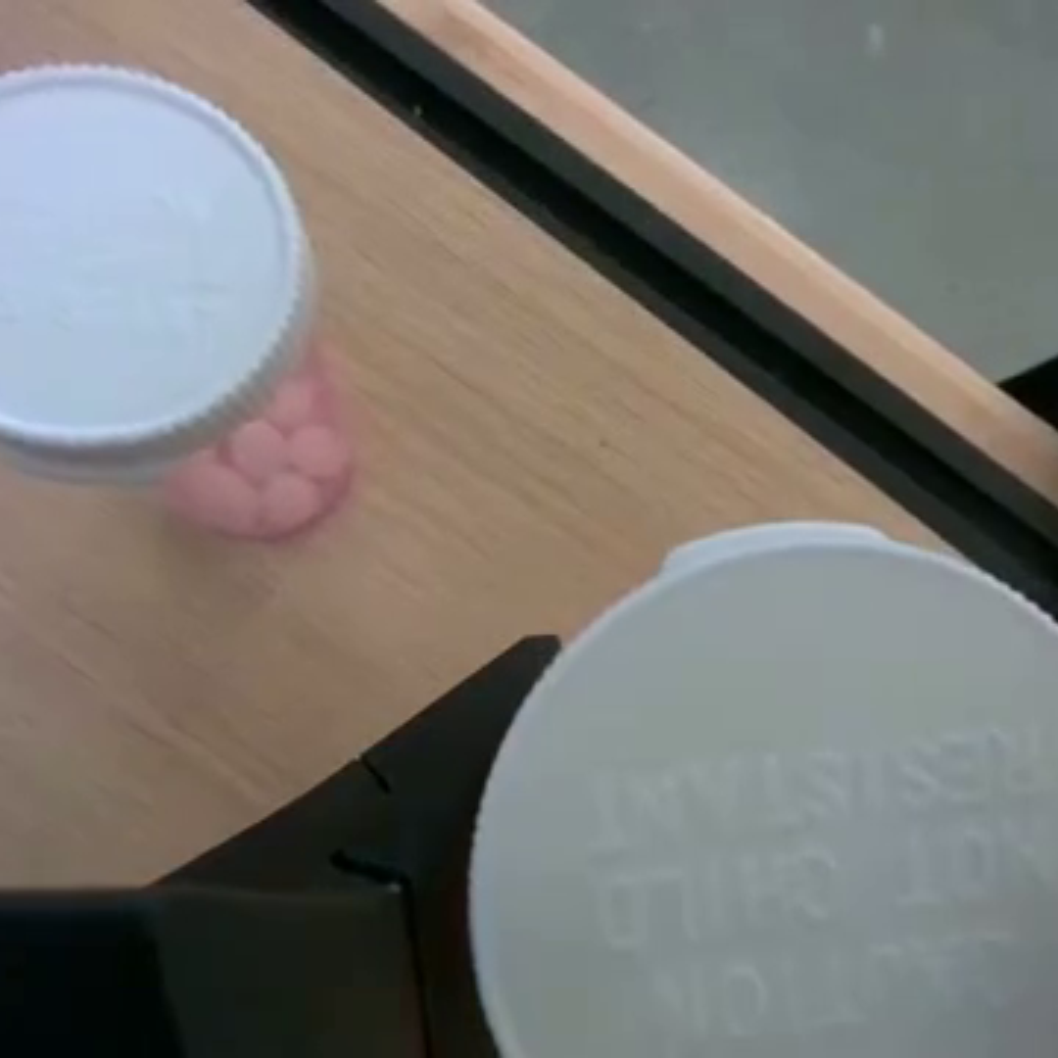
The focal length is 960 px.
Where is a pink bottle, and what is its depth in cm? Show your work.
Pixel: (92, 289)
Opposite edges: (60, 478), (185, 92)
Size in the image = sqrt((185 - 60)^2 + (478 - 92)^2) = 406 px
Actual size: about 2.7 cm
Distance from the camera = focal length * actual size / size in the image = 960 * 2.7 / 406 = 6.4 cm
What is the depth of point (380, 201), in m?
0.126
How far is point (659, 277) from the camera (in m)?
0.158
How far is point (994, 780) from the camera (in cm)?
6.2
